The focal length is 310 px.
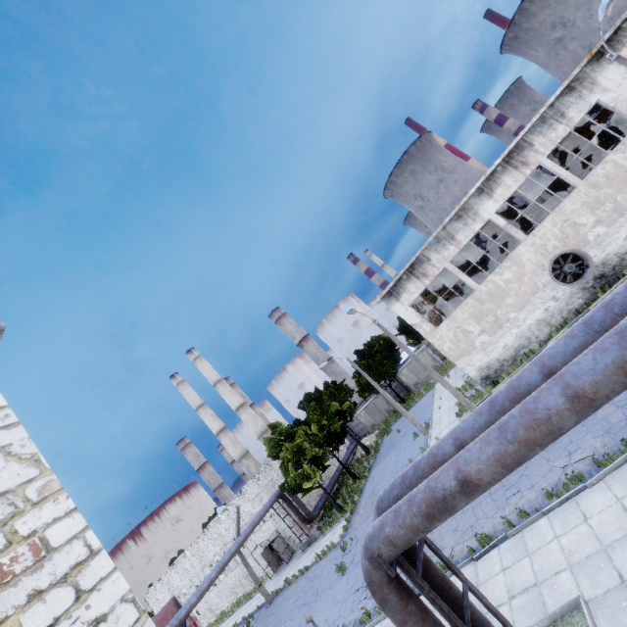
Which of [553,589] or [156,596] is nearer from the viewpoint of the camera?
[553,589]

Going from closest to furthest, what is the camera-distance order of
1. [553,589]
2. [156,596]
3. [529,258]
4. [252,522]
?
[553,589], [529,258], [252,522], [156,596]

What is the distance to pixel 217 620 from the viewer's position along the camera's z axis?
33656 millimetres

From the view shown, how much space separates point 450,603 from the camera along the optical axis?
5.84 meters

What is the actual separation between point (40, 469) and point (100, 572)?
4.14ft

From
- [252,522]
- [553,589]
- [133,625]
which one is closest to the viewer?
[133,625]

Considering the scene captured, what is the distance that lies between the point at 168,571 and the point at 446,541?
40297mm

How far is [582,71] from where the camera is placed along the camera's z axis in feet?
60.2

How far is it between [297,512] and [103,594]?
32488 millimetres

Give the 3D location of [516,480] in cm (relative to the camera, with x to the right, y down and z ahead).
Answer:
(810, 666, 1249)

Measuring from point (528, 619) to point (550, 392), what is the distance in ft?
27.0

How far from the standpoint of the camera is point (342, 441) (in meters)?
33.0

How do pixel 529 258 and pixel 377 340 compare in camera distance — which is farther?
pixel 377 340

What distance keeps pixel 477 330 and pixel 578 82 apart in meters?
15.7

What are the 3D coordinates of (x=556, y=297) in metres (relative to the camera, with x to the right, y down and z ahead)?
(15.40, -1.02, 19.83)

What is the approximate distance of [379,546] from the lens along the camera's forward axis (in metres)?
5.14

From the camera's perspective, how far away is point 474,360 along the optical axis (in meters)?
22.0

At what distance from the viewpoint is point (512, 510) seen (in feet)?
37.4

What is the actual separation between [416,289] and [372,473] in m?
18.4

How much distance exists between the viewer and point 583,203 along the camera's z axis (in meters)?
18.9

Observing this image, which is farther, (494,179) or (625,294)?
(494,179)

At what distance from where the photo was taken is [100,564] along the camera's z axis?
312 centimetres

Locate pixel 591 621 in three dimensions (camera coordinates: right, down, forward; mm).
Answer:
(6042, 6703, 6820)
